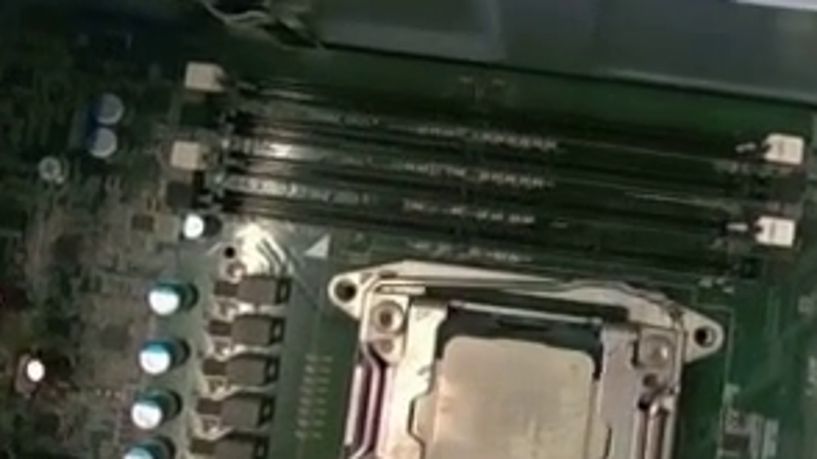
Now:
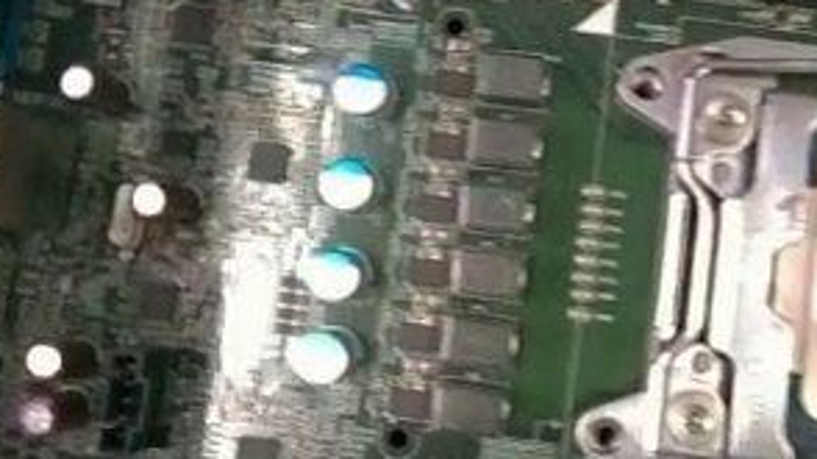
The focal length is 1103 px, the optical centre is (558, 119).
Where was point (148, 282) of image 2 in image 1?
[40, 412]
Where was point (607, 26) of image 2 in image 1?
[323, 252]
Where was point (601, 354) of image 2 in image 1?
[314, 458]
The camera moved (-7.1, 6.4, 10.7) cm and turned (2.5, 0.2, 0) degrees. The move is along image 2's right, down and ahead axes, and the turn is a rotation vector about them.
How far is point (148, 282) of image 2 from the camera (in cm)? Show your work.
Match in image 1: (40, 412)
Lens distortion: small
With the camera's turn undone = (40, 412) rotated by (-2.5, -0.2, 0) degrees = (29, 465)
Parallax in y = 465 - 282 = 183 px
Pixels from centre = 465 - 119 = 346 px
Depth = (focal length · move down - pixels from centre · move ahead) / parallax = (1103 · 6.4 - 346 · 10.7) / 183 = (7059.2 - 3702.2) / 183 = 3357 / 183 = 18.3 cm
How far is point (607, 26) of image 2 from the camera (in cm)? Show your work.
Match in image 1: (323, 252)
Lens distortion: small
With the camera's turn undone = (323, 252) rotated by (-2.5, -0.2, 0) degrees = (317, 301)
Parallax in x = 317 - 607 = -290 px
Pixels from centre = 317 - 558 = -241 px
Depth = (focal length · move right - pixels from centre · move ahead) / parallax = (1103 · (-7.1) - (-241) · 10.7) / (-290) = (-7831.3 - (-2578.7)) / (-290) = -5252.6 / (-290) = 18.1 cm
